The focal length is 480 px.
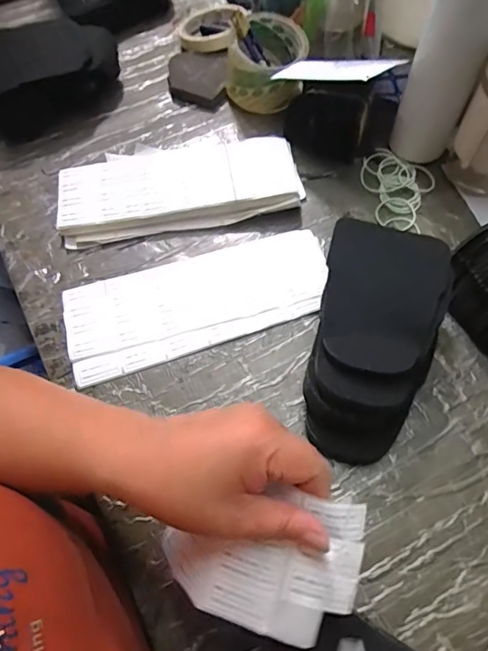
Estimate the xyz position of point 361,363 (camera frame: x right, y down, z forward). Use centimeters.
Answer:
(8.9, 2.9, 36.1)

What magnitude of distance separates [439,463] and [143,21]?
0.671 metres

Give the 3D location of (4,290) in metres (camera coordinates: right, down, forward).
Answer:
(-0.424, -0.062, 0.840)

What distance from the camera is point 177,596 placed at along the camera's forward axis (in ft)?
1.198

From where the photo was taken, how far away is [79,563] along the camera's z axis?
0.289 meters

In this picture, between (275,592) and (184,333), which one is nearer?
(275,592)

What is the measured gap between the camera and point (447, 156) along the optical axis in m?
0.536

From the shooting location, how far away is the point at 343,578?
26.9cm

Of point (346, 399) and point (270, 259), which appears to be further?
point (270, 259)

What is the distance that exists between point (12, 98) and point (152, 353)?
1.187 ft

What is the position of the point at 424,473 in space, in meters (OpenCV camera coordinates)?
(0.152, 0.125, 0.401)

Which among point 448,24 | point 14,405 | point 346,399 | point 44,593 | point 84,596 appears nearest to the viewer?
point 44,593

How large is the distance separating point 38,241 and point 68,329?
119 millimetres

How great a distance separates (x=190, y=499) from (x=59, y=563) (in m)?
0.090

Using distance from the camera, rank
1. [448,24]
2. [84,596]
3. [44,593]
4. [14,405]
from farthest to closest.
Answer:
1. [448,24]
2. [14,405]
3. [84,596]
4. [44,593]

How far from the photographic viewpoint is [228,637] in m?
0.352

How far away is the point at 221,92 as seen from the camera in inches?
23.27

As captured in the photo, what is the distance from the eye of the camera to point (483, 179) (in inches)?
20.19

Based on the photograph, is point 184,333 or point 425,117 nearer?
point 184,333

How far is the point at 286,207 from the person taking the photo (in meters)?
0.511

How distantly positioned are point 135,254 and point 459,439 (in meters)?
0.358

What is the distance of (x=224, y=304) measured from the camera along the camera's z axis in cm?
47.2

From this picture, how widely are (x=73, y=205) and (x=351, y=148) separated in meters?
0.315
